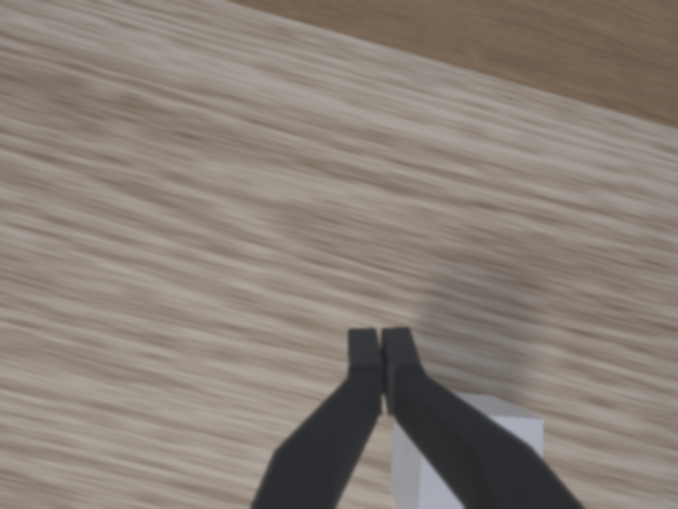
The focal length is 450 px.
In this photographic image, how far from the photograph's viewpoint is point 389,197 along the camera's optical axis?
0.745 ft

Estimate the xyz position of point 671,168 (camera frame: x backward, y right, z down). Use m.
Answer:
(-0.244, 0.176, -0.045)

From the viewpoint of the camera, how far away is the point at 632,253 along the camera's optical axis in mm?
236

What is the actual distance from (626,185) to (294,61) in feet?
0.604

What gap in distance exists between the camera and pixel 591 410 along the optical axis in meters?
0.225

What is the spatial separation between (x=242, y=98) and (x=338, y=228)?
0.081m

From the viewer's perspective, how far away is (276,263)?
0.715ft

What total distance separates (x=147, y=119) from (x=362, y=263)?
0.414 ft

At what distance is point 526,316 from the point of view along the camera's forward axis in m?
0.227

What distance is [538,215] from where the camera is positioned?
0.234m

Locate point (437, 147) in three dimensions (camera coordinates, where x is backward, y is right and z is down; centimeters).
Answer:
(-23.3, 5.0, -5.4)

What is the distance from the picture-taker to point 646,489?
0.223 meters

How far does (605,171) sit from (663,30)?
1.071 m

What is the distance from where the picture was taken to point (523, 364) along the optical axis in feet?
0.736

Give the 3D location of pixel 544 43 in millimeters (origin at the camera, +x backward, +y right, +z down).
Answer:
(-988, 443, -456)

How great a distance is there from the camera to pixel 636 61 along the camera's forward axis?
1004 mm
